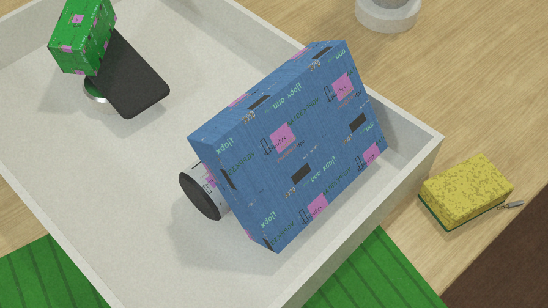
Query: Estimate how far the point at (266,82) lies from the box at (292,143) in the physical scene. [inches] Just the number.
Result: 3.1
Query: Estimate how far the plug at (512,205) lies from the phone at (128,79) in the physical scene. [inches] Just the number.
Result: 21.1
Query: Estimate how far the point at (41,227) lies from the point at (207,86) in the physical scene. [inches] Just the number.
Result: 11.8
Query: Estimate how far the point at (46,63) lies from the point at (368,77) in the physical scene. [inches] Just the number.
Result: 19.9
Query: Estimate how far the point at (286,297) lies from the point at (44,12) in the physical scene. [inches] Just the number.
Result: 23.3
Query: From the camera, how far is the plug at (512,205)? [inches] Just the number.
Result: 23.9
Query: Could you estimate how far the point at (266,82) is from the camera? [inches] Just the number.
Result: 21.8
